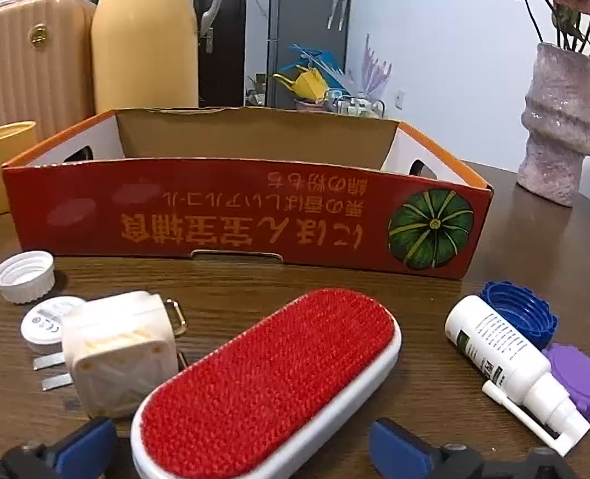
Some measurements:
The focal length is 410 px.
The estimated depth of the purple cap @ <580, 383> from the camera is 6.5 in.
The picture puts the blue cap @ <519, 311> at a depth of 9.0 in.
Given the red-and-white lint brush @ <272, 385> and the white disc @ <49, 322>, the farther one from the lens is the white disc.
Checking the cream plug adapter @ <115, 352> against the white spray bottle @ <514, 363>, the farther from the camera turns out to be the white spray bottle.
